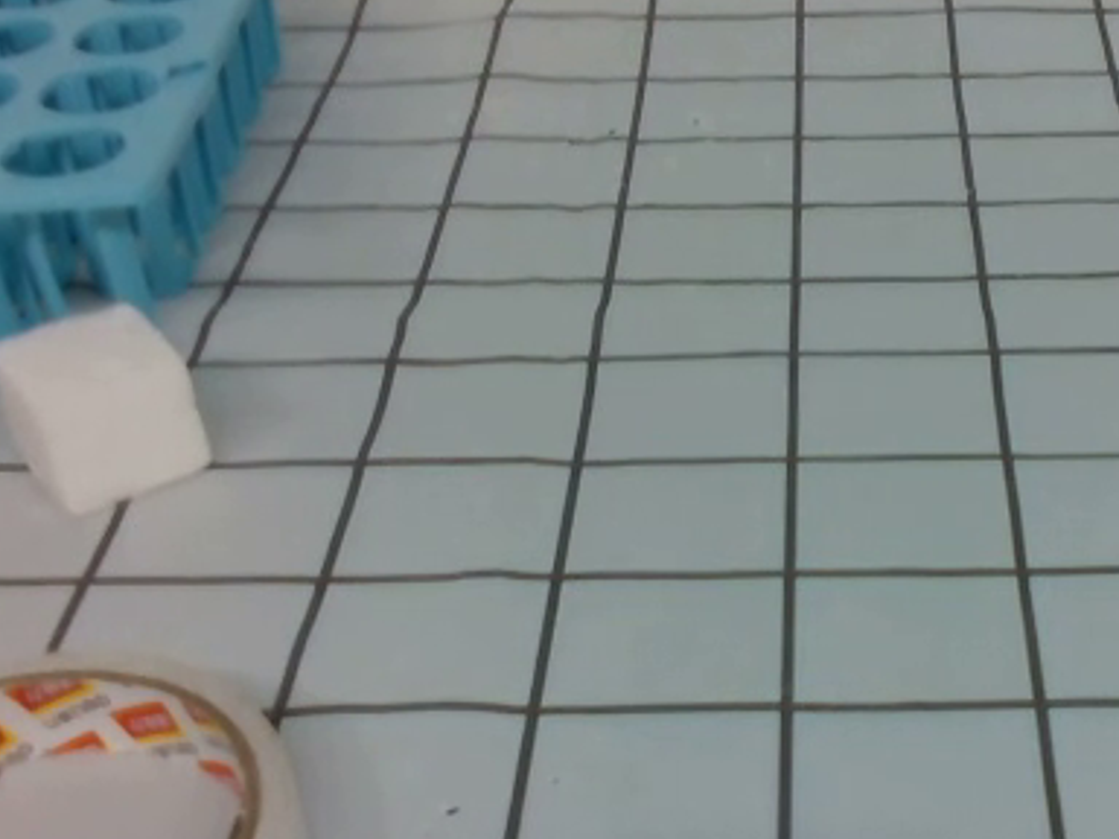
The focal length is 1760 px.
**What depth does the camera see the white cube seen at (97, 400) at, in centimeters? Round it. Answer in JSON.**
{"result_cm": 34}

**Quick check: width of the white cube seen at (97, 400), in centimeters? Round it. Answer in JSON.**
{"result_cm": 4}

